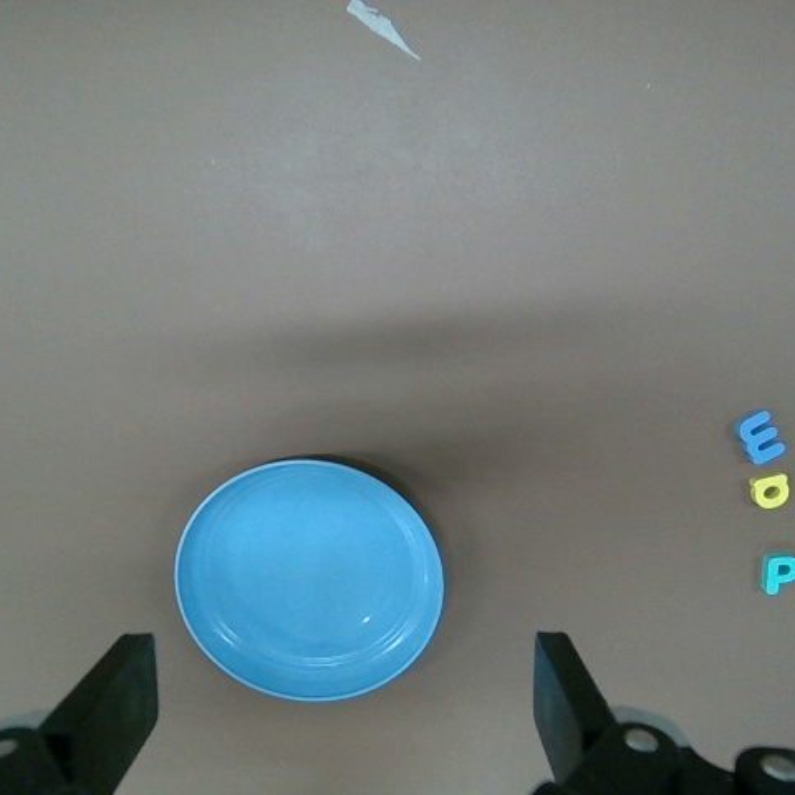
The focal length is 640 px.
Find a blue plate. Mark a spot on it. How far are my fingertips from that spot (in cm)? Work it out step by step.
Where the fingertips would meet: at (347, 647), depth ≈ 16.4 cm
Blue plate: at (310, 587), depth ≈ 49.2 cm
Ahead = object depth - fingertip depth = 49.2 - 16.4 = 32.8 cm
Right of the fingertips ≈ -4.9 cm
Down from the fingertips ≈ 7.7 cm
Distance = sqrt(ahead^2 + right^2 + down^2) = sqrt(32.8^2 + (-4.9)^2 + 7.7^2) = 34.0 cm
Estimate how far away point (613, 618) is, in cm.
50.0
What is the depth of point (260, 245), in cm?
43.3
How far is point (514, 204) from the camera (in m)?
0.422
